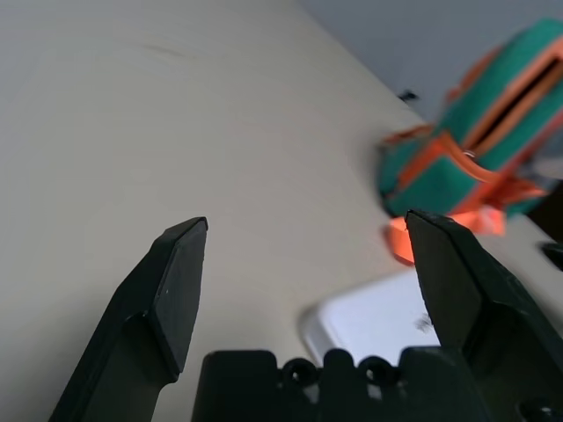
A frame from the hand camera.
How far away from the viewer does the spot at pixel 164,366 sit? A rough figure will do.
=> 9 cm
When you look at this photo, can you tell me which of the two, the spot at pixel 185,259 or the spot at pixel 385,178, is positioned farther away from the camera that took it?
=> the spot at pixel 385,178
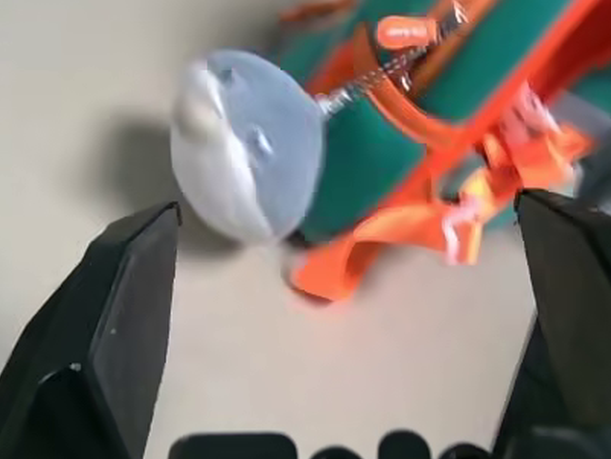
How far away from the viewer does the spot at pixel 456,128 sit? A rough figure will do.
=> 27 cm
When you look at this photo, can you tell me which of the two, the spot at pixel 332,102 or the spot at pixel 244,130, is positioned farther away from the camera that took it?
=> the spot at pixel 332,102
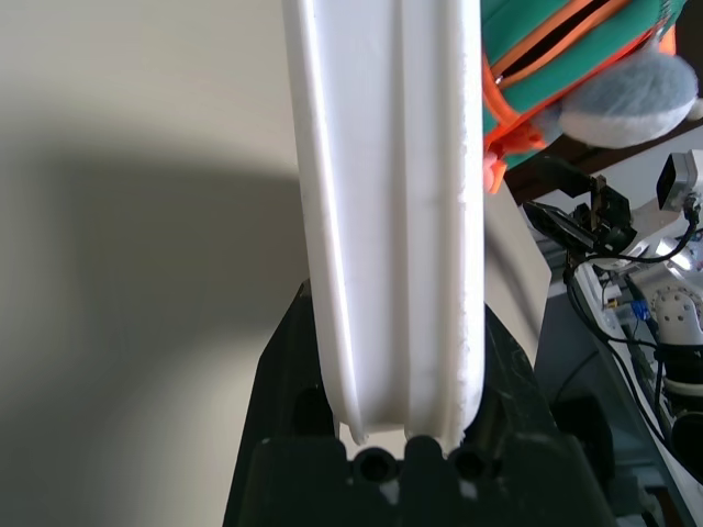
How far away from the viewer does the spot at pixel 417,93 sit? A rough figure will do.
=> 7 cm
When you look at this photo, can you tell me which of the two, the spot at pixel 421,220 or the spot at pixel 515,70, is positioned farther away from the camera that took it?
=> the spot at pixel 515,70
